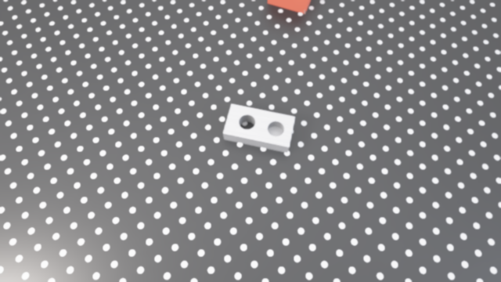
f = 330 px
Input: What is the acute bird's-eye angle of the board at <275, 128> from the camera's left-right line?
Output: about 13 degrees
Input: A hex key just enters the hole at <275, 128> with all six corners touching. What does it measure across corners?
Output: about 0.017 m
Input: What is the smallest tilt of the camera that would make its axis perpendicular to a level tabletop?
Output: about 23 degrees
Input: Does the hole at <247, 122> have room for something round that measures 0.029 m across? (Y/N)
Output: N
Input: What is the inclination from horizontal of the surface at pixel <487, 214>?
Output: about 0 degrees
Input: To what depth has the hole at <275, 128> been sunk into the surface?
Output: about 0.012 m
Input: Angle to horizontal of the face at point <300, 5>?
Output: about 90 degrees
